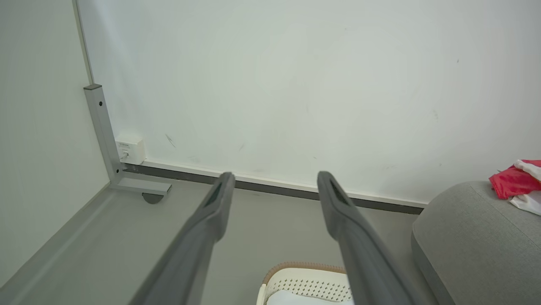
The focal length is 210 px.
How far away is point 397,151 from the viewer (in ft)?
2.495

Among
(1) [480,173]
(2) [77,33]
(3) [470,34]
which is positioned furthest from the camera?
(1) [480,173]

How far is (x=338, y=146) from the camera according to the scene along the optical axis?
2.492 ft

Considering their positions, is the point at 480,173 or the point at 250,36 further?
the point at 480,173

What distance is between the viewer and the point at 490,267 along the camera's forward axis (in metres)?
0.419

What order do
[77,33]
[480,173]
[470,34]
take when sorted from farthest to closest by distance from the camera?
[480,173], [470,34], [77,33]

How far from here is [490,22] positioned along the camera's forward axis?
1.766 ft

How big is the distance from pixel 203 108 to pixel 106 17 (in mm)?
365

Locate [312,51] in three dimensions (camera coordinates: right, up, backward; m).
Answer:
(0.122, 0.325, -0.602)

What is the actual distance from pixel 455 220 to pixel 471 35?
52.6 cm

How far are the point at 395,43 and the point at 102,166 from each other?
948 mm

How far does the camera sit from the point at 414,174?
0.813m

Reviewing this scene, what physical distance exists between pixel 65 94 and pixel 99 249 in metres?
0.417

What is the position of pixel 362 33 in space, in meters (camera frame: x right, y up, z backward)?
(0.260, 0.364, -0.574)

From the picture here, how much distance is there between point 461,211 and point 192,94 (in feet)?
2.771

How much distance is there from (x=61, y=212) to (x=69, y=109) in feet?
0.843

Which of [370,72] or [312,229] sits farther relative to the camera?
[312,229]

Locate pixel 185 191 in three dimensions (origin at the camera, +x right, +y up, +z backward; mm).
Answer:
(-334, -115, -808)

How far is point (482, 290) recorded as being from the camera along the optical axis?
422 millimetres

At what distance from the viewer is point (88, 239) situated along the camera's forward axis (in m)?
0.578

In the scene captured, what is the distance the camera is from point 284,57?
61.3 cm

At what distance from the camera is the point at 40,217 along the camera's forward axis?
0.442 meters

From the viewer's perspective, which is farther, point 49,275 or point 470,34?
point 470,34
